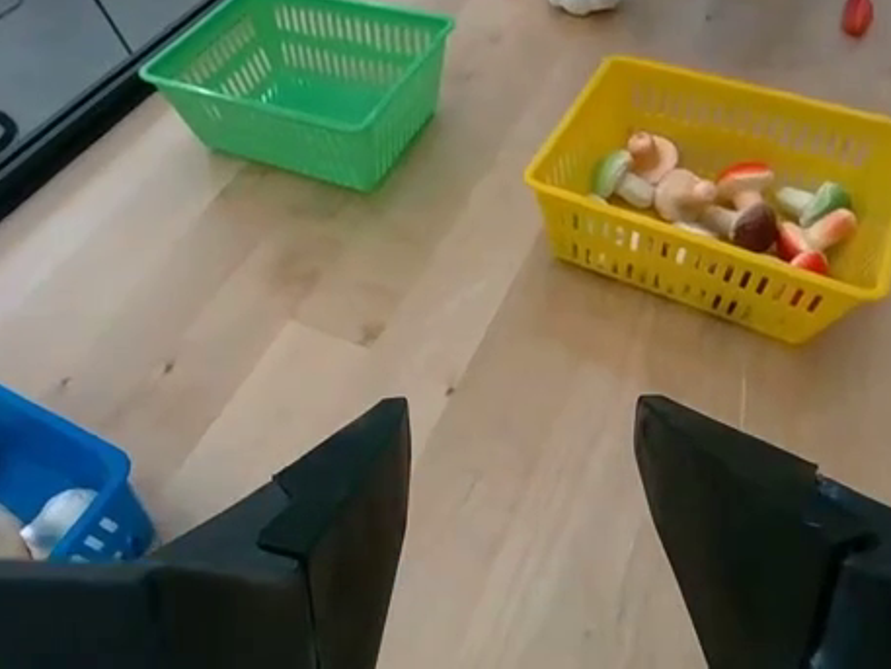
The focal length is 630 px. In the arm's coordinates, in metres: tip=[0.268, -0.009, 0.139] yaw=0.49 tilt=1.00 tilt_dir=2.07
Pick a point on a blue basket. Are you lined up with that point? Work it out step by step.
Blue basket: pixel (51, 457)
Where the gripper would land, going straight down: (497, 625)
Error right in the picture ≈ -0.177 m
Error up in the picture ≈ 0.058 m
Picture right, in the arm's axes = (cos(yaw), sin(yaw)) = (cos(0.49), sin(0.49)) = (0.882, 0.471)
Picture up, in the arm's axes = (-sin(yaw), cos(yaw)) = (-0.471, 0.882)
Move = error right · picture right + error up · picture up = -0.177 · (0.882, 0.471) + 0.058 · (-0.471, 0.882) = (-0.183, -0.032) m
Target = tip + move = (0.268, -0.009) + (-0.183, -0.032) = (0.085, -0.041) m
Distance to move = √((-0.183)² + (-0.032)²) = 0.186 m
Lined up (within 0.02 m)? 0.186 ≥ 0.02, so no
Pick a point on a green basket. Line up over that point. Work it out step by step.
Green basket: pixel (297, 80)
Where the gripper would land, going straight down: (497, 625)
Error right in the picture ≈ -0.125 m
Error up in the picture ≈ 0.344 m
Picture right, in the arm's axes = (cos(yaw), sin(yaw)) = (cos(0.49), sin(0.49)) = (0.882, 0.471)
Picture up, in the arm's axes = (-sin(yaw), cos(yaw)) = (-0.471, 0.882)
Move = error right · picture right + error up · picture up = -0.125 · (0.882, 0.471) + 0.344 · (-0.471, 0.882) = (-0.272, 0.245) m
Target = tip + move = (0.268, -0.009) + (-0.272, 0.245) = (-0.004, 0.236) m
Distance to move = √((-0.272)² + 0.245²) = 0.366 m
Lined up to begin with (within 0.02 m)? 0.366 ≥ 0.02, so no
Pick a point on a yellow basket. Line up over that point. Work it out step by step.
Yellow basket: pixel (732, 121)
Where the gripper would land, going straight down: (497, 625)
Error right in the picture ≈ 0.127 m
Error up in the picture ≈ 0.225 m
Picture right, in the arm's axes = (cos(yaw), sin(yaw)) = (cos(0.49), sin(0.49)) = (0.882, 0.471)
Picture up, in the arm's axes = (-sin(yaw), cos(yaw)) = (-0.471, 0.882)
Move = error right · picture right + error up · picture up = 0.127 · (0.882, 0.471) + 0.225 · (-0.471, 0.882) = (0.006, 0.258) m
Target = tip + move = (0.268, -0.009) + (0.006, 0.258) = (0.274, 0.249) m
Distance to move = √(0.006² + 0.258²) = 0.258 m
Lined up to begin with (within 0.02 m)? 0.258 ≥ 0.02, so no
